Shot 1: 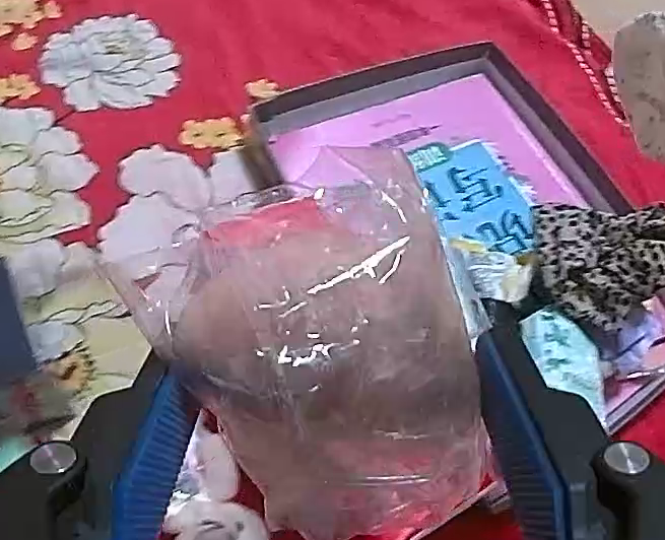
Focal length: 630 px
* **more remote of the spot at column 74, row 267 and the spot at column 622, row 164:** spot at column 622, row 164
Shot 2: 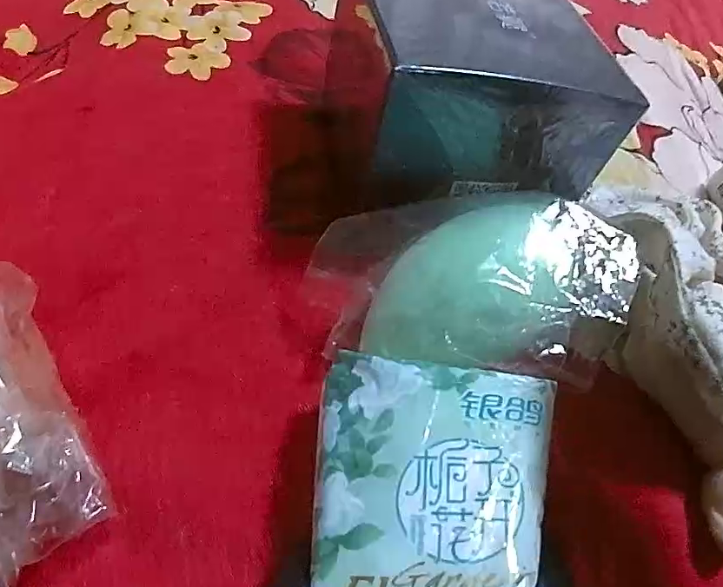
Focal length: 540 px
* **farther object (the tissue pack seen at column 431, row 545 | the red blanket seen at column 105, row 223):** red blanket
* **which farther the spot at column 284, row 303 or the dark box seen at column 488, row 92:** spot at column 284, row 303
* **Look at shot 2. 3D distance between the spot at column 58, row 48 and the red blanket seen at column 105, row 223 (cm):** 10
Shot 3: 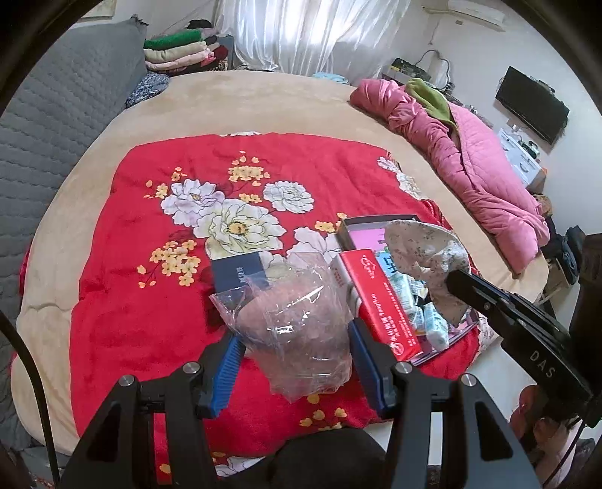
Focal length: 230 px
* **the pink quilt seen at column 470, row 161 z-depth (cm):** 69
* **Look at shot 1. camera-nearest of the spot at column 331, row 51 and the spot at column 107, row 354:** spot at column 107, row 354
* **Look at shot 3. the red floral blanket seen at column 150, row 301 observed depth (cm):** 30
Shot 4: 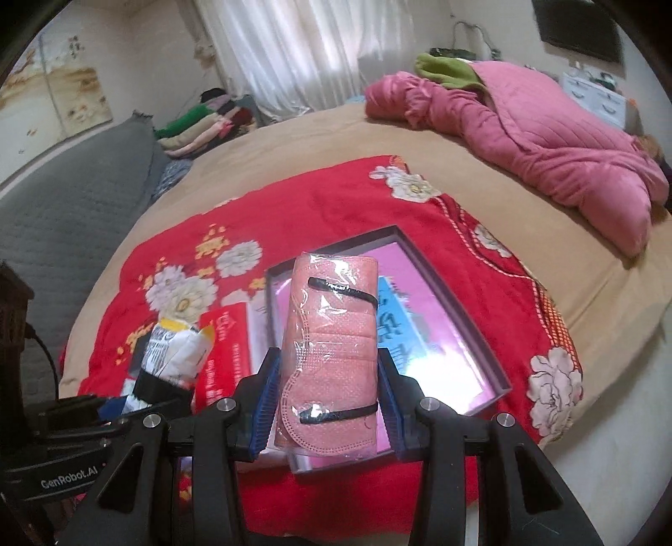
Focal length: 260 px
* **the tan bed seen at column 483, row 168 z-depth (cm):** 54
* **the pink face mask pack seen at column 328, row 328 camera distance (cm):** 11
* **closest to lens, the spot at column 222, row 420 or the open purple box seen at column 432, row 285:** spot at column 222, row 420
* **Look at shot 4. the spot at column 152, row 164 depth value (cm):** 122
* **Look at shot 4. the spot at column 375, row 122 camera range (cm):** 99
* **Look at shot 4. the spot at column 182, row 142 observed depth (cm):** 144
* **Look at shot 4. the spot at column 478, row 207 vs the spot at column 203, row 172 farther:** spot at column 203, row 172
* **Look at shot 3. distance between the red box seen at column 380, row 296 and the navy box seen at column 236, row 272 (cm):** 20
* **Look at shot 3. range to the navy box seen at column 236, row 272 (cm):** 31
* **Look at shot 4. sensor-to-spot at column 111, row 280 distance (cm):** 64
